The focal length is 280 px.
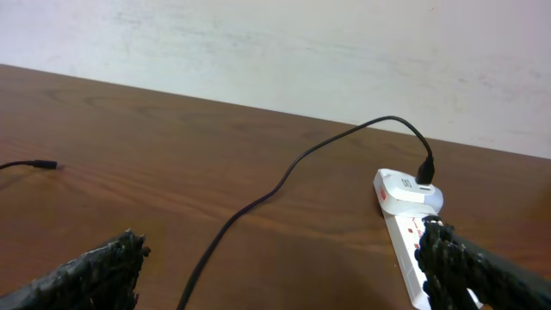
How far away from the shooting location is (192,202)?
0.348 metres

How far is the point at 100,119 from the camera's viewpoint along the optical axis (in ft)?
1.661

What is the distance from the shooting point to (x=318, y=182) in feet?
1.353

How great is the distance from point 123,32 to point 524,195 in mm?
786

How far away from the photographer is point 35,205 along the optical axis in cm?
31.7

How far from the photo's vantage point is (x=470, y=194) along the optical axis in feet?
1.396

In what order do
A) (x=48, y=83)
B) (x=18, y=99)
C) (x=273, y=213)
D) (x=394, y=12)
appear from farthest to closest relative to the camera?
(x=48, y=83), (x=18, y=99), (x=394, y=12), (x=273, y=213)

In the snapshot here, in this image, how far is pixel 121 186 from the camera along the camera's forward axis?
1.184ft

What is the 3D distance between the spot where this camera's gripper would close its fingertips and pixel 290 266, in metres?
0.206

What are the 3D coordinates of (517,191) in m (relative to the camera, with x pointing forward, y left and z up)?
(0.444, -0.393, -0.061)

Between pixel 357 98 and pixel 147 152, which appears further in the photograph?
pixel 357 98

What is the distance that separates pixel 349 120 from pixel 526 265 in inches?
14.99

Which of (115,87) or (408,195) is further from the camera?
(115,87)

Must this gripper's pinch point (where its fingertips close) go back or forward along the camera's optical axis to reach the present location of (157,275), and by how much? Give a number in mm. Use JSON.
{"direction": "forward", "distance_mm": 166}

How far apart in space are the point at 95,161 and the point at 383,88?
1.748ft

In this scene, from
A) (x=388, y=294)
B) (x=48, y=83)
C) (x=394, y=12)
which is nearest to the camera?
(x=388, y=294)

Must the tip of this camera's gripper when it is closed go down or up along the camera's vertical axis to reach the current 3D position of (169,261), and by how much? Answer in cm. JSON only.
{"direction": "down", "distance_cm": 7.1}

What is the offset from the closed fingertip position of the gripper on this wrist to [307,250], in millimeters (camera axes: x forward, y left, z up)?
(209, -38, -70)

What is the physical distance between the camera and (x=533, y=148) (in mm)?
593

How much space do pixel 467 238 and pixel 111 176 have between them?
46.6cm

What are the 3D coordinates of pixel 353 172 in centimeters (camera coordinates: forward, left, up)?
(44.2, -12.7, -3.0)

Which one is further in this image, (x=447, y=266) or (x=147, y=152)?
(x=147, y=152)

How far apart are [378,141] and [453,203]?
183 millimetres

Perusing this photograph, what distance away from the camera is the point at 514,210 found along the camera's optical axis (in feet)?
1.315

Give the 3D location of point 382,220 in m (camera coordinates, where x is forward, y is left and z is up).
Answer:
(0.354, -0.140, -0.085)

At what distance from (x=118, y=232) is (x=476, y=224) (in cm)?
44.1

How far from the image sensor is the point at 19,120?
0.472 metres
